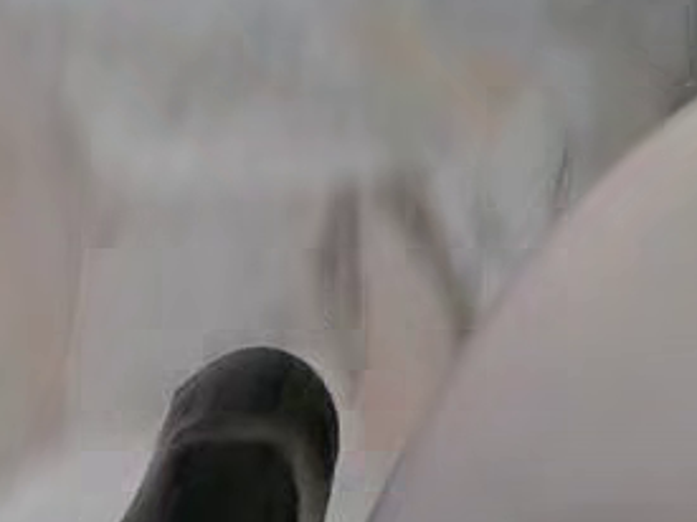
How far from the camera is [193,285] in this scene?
959 millimetres

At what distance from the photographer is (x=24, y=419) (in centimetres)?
80.9

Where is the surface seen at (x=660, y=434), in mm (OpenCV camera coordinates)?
(23, 13, 78)

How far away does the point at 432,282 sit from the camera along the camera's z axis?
117.1 centimetres

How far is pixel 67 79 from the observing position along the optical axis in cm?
97.3

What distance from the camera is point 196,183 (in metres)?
1.016

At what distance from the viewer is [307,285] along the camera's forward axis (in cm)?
105.0

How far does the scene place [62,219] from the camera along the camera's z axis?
90.5 cm

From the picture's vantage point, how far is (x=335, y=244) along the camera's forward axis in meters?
1.100

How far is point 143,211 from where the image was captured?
0.960 meters
